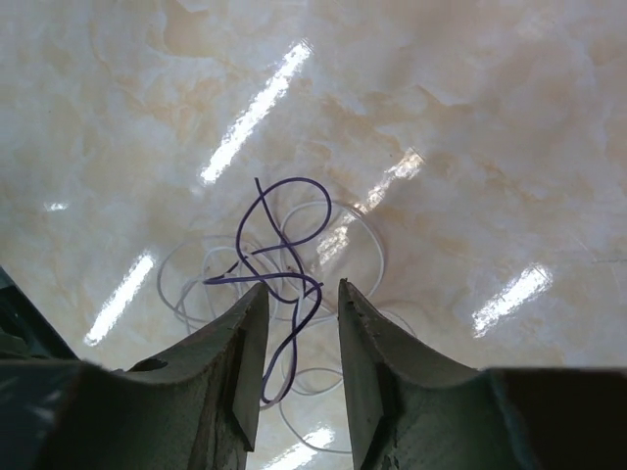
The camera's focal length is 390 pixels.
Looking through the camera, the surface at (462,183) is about 18.4 cm away.
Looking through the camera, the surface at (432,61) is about 17.8 cm away.
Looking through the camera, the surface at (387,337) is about 9.2 cm away.
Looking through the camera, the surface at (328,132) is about 20.0 cm away.
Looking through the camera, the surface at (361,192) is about 20.1 cm away.
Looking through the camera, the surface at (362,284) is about 21.0 cm away.
